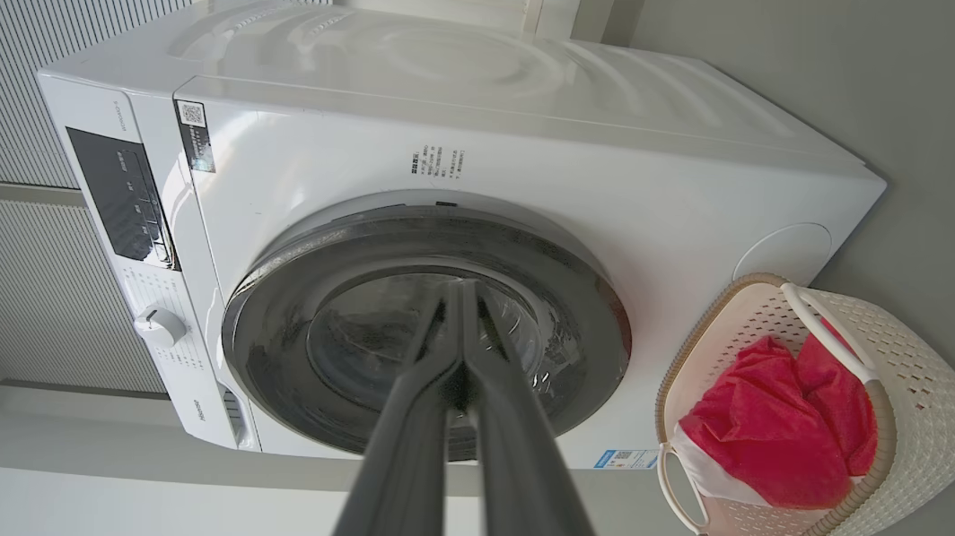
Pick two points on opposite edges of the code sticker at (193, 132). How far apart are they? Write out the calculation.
Real size ≈ 6.6 cm
Endpoints: (188, 101), (201, 172)
Apparent size = sqrt((201 - 188)^2 + (172 - 101)^2) = 72 px
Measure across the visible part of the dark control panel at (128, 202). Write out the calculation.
Real size ≈ 14.9 cm
Endpoints: (104, 136), (152, 265)
Apparent size = sqrt((152 - 104)^2 + (265 - 136)^2) = 138 px
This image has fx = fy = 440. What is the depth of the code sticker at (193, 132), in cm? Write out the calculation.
Depth = focal length * real size / apparent size = 440 * 6.6 / 72 = 40.3 cm
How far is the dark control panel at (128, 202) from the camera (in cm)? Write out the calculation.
Depth = focal length * real size / apparent size = 440 * 14.9 / 138 = 47.5 cm
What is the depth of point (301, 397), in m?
0.609
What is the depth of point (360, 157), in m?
0.422
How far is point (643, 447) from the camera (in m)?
0.735
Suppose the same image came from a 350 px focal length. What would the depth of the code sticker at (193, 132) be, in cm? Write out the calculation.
Depth = focal length * real size / apparent size = 350 * 6.6 / 72 = 32.1 cm
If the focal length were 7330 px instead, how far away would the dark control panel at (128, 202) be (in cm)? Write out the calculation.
Depth = focal length * real size / apparent size = 7330 * 14.9 / 138 = 791.4 cm
